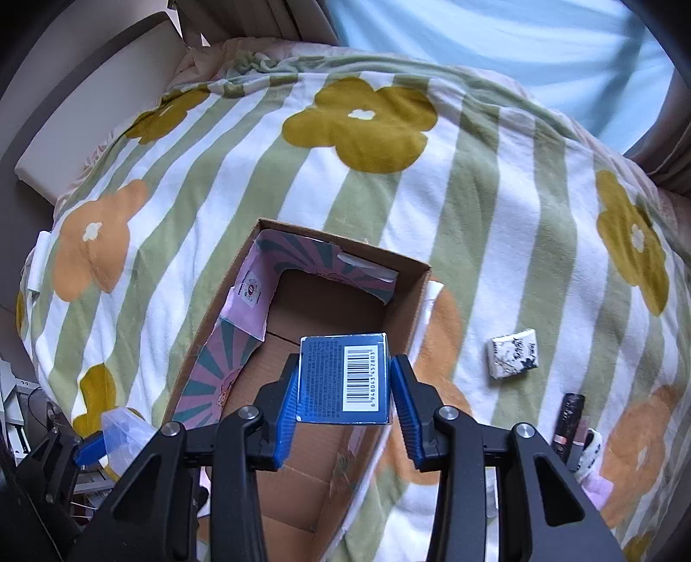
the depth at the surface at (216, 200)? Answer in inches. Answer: 13.1 in
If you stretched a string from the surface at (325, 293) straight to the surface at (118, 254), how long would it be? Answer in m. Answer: 0.353 m
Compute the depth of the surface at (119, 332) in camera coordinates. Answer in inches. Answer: 11.5 in
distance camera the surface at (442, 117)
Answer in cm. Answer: 33.5 cm
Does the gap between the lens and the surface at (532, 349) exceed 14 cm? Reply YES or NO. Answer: YES
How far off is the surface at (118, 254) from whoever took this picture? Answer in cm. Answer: 31.6 cm
